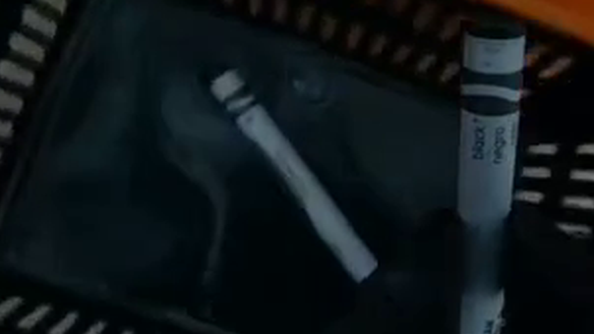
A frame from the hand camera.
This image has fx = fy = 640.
Q1. Which is the more faraway one, the dark crayon seen at (486, 152) or pixel (211, 150)?
A1. pixel (211, 150)

Q2. Can you measure pixel (561, 209) to pixel (20, 224)?
A2. 13.7 cm

Q3. From the dark crayon seen at (486, 152), how far is pixel (40, 164)?
A3. 12.7 cm

Q4. how far is pixel (512, 40) from pixel (10, 130) in real life
A4. 13.2 cm

